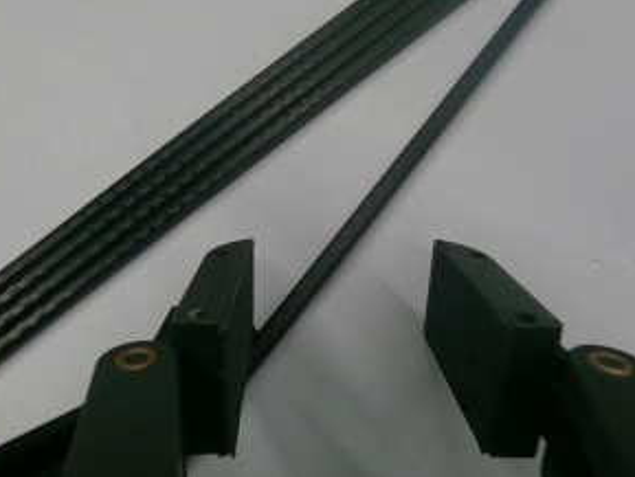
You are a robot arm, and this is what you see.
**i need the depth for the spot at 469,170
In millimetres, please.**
I'd estimate 135 mm.

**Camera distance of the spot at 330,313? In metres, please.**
That's 0.116 m.

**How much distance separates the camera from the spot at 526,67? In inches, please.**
About 6.0 in.

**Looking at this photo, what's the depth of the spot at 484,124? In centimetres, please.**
14.2 cm or so.

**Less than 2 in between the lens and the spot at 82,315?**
no

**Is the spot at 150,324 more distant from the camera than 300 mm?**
no

